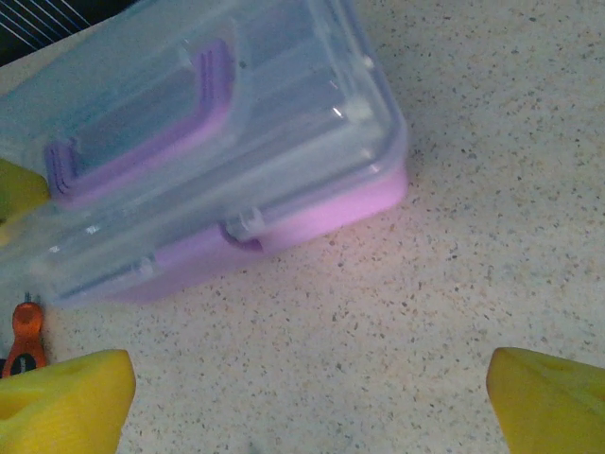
The orange handle at 26,336 lies roughly 14 in from the fingertips.
